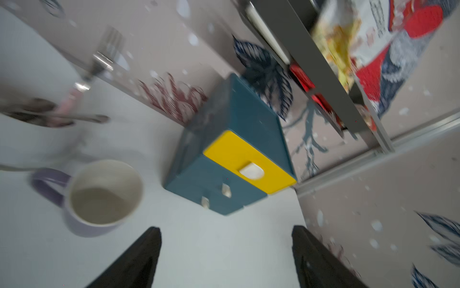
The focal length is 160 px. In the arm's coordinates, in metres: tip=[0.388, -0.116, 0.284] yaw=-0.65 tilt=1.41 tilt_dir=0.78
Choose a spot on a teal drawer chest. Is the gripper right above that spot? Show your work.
Teal drawer chest: at (232, 159)
Where the gripper would land: below the image
Error right in the image: about 0.074 m
Error up in the image: about 0.158 m
Image right, in the arm's axes = (cos(yaw), sin(yaw)) = (cos(-0.65), sin(-0.65)) = (0.796, -0.605)
Image up, in the arm's axes = (-sin(yaw), cos(yaw)) = (0.605, 0.796)
Move = error right * image right + error up * image up = 0.074 * (0.796, -0.605) + 0.158 * (0.605, 0.796) = (0.154, 0.081) m
New position = tip + move = (0.388, -0.116) + (0.154, 0.081) = (0.542, -0.035) m
Length of the move = sqrt(0.154^2 + 0.081^2) = 0.174 m
Lined up (within 0.02 m)? 0.174 >= 0.02, so no
